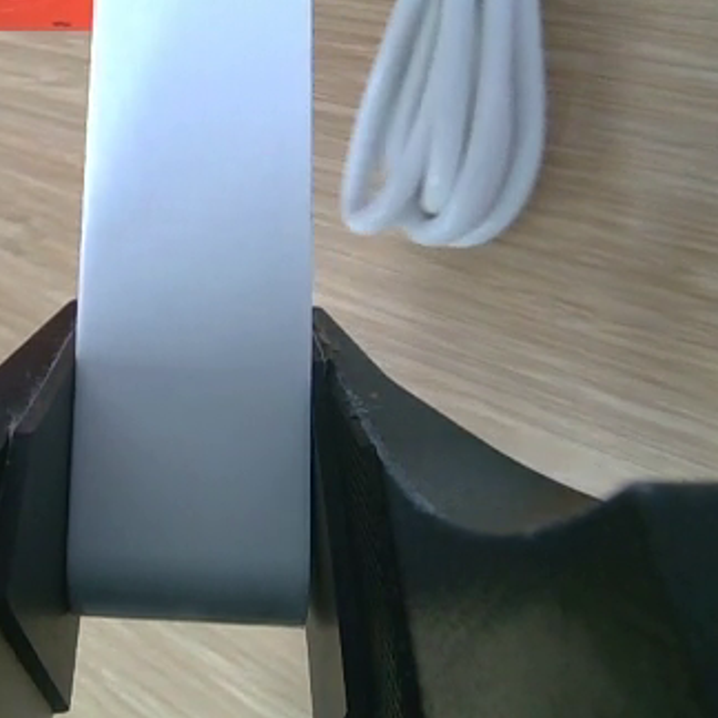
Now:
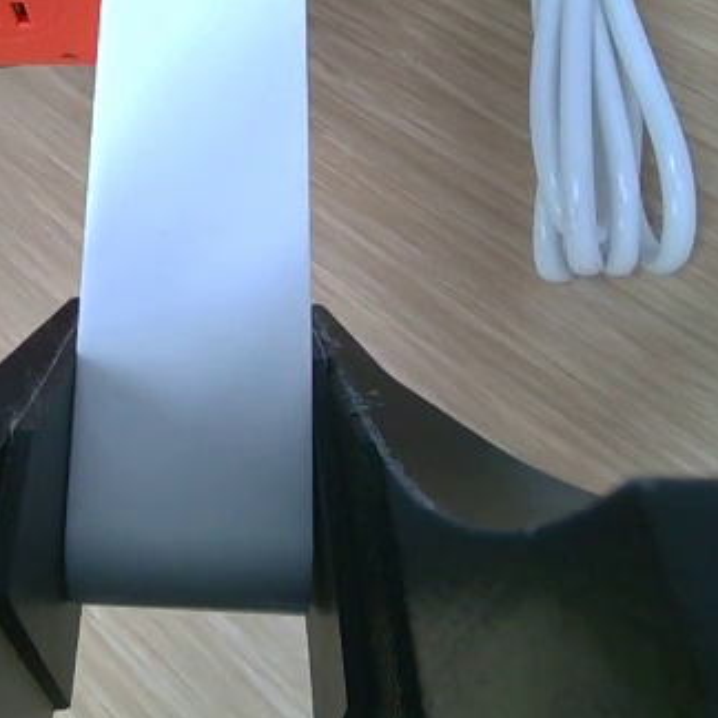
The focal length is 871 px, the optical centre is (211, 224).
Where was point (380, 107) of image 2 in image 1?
hidden
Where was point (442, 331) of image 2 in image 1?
hidden
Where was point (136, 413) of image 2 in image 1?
moved
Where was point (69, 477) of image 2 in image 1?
on the gripper
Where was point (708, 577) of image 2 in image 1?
on the gripper
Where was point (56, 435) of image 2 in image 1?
on the gripper
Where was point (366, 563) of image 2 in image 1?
on the gripper
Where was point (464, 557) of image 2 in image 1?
on the gripper
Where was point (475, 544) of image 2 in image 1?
on the gripper
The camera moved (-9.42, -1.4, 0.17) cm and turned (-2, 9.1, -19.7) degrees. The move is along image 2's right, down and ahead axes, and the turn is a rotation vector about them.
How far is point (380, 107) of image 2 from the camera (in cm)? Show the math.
Same point in image 1: hidden, so can't triangulate
Depth ~ 27.6 cm
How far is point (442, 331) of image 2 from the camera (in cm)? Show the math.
Same point in image 1: hidden, so can't triangulate
Depth ~ 25.9 cm
